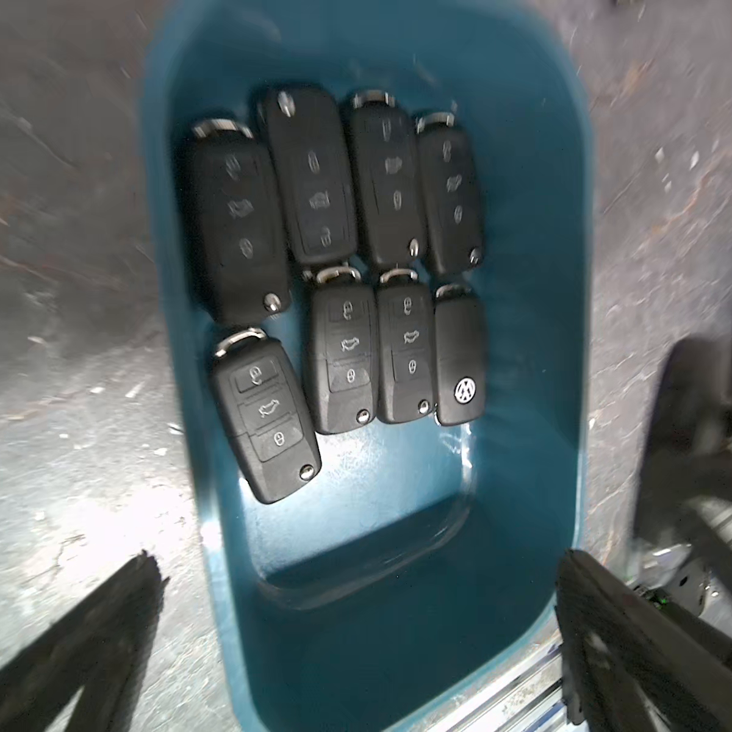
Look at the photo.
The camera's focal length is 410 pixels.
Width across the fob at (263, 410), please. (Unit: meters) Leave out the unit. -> 0.033
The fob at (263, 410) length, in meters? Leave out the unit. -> 0.068
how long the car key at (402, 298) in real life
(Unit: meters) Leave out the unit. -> 0.068
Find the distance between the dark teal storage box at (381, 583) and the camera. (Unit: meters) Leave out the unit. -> 0.213
